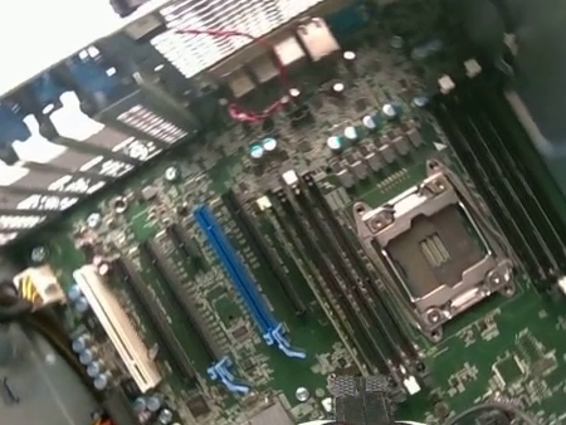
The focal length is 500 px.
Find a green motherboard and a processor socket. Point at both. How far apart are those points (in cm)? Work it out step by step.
Green motherboard: pixel (381, 226), depth ≈ 31.7 cm
Processor socket: pixel (429, 239), depth ≈ 32.2 cm
Difference in the image plane ≈ 3.3 cm
Depth difference = 32.2 - 31.7 = 0.5 cm
Total distance = √(difference in the image plane² + depth difference²) = √(3.3² + 0.5²) = 3.3 cm
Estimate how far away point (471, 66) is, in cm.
30.9
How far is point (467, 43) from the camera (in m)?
0.327
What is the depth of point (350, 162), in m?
0.322
